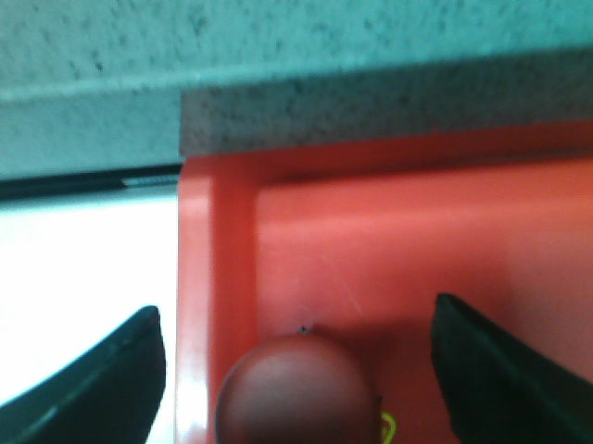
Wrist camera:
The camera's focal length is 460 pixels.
How far forward until the jaws are level with the red tray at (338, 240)?
(A) 14.3cm (B) 59.7cm (C) 7.0cm (D) 29.2cm
-> C
Give the lateral move that would center the gripper on the red tray.
-> right 1.5cm
